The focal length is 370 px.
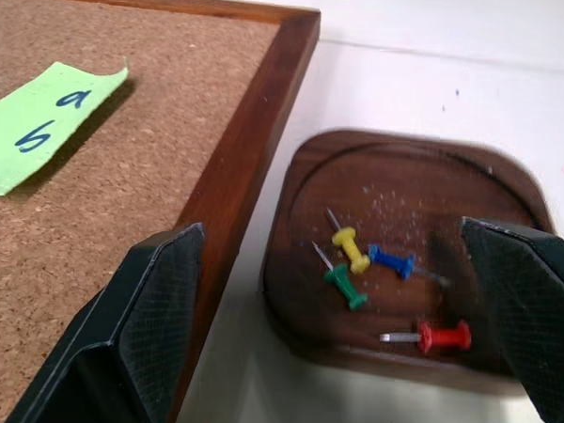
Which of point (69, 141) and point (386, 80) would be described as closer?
point (69, 141)

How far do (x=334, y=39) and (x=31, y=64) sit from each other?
15.8 centimetres

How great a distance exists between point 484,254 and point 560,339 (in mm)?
31

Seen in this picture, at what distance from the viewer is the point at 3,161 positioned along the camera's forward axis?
13.5 centimetres

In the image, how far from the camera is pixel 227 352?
10.4 cm

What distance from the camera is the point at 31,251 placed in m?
0.112

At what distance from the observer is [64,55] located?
0.186m

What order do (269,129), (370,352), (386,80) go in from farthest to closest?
(386,80)
(269,129)
(370,352)

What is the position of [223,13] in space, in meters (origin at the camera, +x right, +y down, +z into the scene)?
(-0.035, -0.116, 0.217)

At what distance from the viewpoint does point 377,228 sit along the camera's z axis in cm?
12.6

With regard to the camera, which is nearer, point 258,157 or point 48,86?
point 258,157

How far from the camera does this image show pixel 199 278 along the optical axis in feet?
0.349

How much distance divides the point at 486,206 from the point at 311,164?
0.212ft

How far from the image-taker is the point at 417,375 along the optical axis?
0.099m

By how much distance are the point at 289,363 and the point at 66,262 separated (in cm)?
7.2

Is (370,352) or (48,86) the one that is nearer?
(370,352)

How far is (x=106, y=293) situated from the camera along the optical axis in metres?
0.065

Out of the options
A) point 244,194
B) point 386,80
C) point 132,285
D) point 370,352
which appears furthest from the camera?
point 386,80

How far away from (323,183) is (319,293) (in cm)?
4.3

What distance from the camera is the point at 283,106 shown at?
0.159 meters

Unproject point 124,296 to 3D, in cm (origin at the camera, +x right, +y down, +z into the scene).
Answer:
(-2.7, 1.5, 6.4)

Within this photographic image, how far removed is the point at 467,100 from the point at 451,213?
8.3cm

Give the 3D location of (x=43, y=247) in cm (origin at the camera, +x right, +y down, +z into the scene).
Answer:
(-7.3, 1.1, 11.3)
